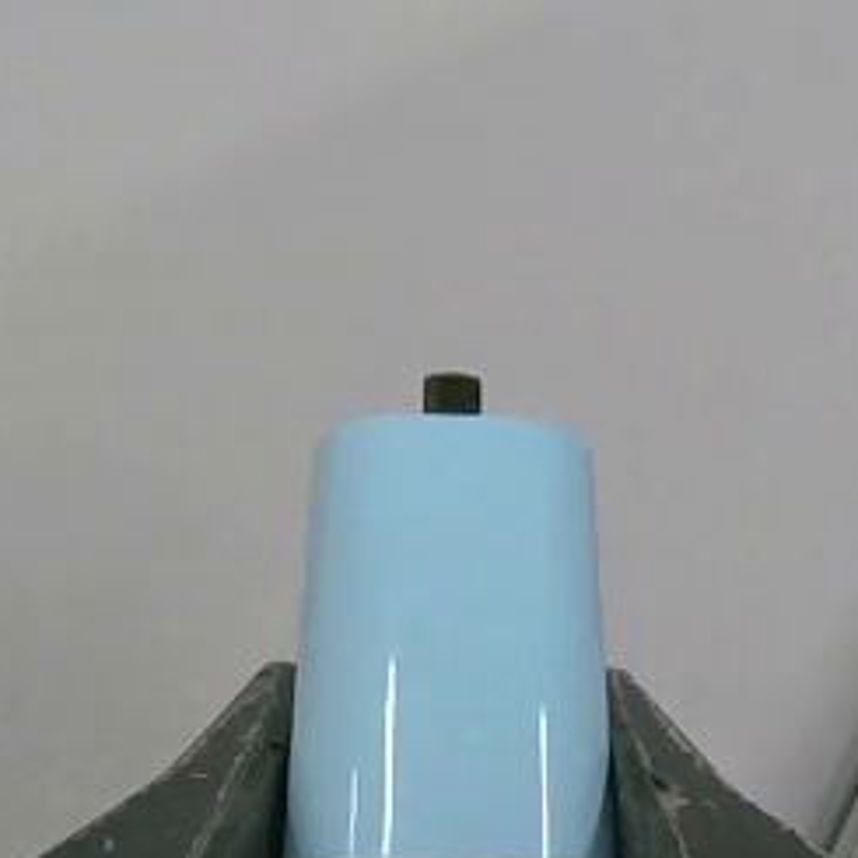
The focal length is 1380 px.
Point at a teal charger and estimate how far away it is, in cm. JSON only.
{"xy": [453, 716], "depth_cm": 11.5}
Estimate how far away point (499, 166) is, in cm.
45.1
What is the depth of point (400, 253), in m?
0.459
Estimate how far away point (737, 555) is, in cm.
51.8
